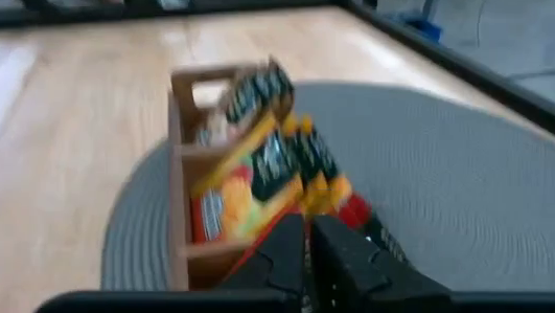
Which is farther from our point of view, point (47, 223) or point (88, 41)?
point (88, 41)

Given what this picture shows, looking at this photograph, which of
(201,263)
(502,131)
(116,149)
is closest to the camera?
(201,263)

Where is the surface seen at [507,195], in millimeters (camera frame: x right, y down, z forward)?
(180, 30, 266)

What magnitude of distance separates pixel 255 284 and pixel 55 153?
0.977 ft

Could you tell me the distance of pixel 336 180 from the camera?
16.8 cm

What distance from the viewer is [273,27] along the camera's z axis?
0.588 meters

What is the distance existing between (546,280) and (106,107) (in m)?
0.396

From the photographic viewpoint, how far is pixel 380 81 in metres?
0.431

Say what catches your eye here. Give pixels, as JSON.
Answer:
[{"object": "red sachet", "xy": [352, 209]}]

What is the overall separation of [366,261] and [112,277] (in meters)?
0.177

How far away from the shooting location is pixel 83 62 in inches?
17.67

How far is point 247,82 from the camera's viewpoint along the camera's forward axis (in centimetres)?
23.9

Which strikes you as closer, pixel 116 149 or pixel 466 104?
pixel 116 149

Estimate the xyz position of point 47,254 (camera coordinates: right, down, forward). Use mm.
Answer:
(-144, 61, 208)

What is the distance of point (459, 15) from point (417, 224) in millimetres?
3434

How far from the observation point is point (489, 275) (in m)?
0.206

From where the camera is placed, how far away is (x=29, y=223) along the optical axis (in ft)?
0.746

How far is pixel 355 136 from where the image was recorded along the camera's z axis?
0.326 meters
